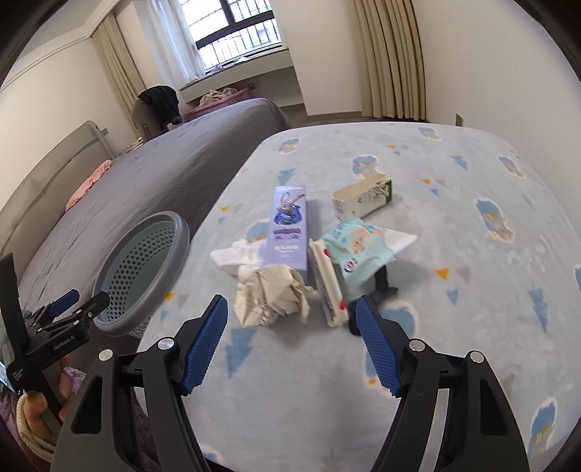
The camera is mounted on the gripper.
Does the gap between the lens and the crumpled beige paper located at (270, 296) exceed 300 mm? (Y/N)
N.
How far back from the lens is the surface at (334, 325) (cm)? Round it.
Approximately 20 cm.
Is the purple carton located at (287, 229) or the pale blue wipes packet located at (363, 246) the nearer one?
The pale blue wipes packet.
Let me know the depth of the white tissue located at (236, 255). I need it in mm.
Approximately 260 mm.
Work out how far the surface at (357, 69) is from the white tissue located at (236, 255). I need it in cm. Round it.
Approximately 190 cm.
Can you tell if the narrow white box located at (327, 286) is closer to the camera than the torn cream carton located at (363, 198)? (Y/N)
Y.
